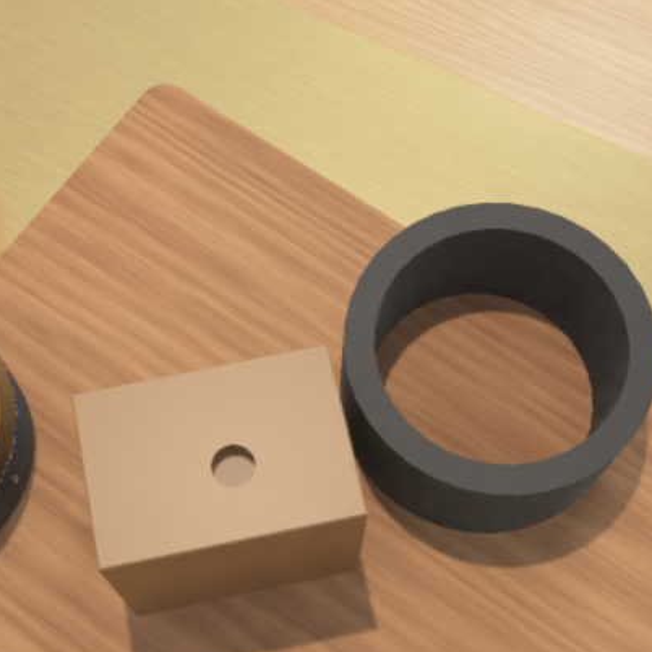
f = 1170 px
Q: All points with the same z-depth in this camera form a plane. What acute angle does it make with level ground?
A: ~23 deg
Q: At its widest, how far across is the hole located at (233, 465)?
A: ~1.2 cm
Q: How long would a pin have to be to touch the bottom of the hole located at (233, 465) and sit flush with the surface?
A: ~0.6 cm
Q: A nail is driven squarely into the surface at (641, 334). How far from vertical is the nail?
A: ~0 deg
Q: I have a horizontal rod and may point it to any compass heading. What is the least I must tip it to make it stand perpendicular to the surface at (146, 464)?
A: ~90 deg
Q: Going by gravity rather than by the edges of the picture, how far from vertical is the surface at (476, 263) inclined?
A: ~0 deg
